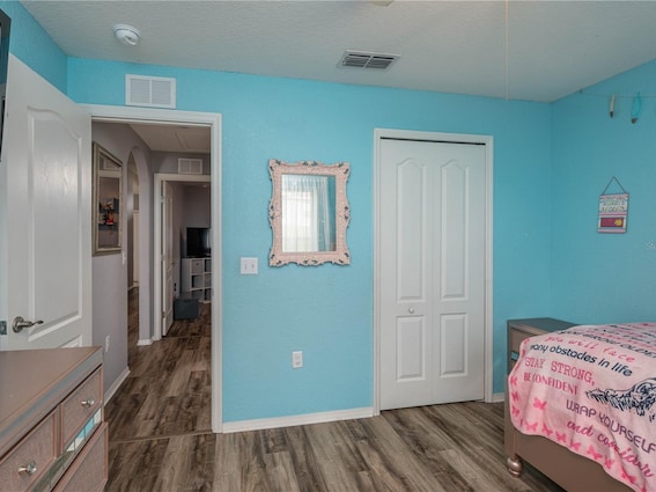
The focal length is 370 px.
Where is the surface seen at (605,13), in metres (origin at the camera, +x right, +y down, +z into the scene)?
(1.37, -1.15, 1.86)

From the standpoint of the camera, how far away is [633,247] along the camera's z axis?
97.1 inches

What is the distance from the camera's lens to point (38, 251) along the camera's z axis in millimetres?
1634

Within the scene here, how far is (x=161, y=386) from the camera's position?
326cm

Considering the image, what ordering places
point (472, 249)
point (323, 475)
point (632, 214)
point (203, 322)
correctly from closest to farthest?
point (323, 475) → point (632, 214) → point (472, 249) → point (203, 322)

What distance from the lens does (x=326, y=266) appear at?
2655 mm

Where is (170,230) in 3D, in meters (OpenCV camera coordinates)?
(-2.31, -0.22, 5.31)

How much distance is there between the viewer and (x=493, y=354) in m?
3.03

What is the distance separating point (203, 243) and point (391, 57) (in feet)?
19.7

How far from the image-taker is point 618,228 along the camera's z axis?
8.40ft

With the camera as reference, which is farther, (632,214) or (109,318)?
(109,318)

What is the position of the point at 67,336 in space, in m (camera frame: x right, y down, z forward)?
(-1.36, 0.47, 1.88)

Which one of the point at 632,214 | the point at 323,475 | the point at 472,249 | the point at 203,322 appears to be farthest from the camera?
the point at 203,322

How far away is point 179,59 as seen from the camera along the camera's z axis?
2.28 metres

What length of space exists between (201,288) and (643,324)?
22.2 ft

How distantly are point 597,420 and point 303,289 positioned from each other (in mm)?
1723

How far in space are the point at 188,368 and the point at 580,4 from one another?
4050 mm

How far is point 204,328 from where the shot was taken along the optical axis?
5383mm

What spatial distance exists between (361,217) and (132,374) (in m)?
2.73

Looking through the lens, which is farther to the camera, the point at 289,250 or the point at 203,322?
the point at 203,322

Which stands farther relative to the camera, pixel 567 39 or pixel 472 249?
pixel 472 249

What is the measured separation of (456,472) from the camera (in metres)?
2.10

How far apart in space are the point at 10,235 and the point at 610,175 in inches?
137
